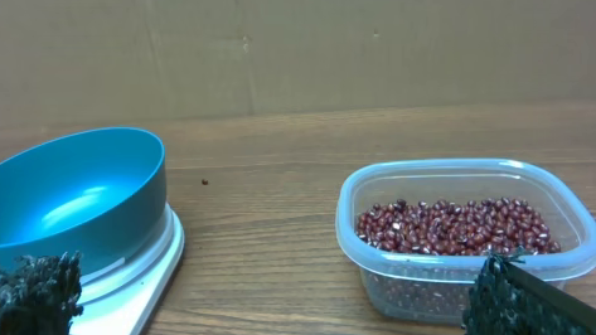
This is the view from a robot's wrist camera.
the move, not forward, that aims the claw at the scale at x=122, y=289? left by 4.8 inches, down by 6.7 inches
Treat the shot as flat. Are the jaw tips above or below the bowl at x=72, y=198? below
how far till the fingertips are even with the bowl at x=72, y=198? approx. 10.2 inches
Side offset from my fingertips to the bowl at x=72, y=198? left by 8.1 inches
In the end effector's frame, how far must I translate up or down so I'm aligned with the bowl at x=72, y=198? down by 6.2 inches
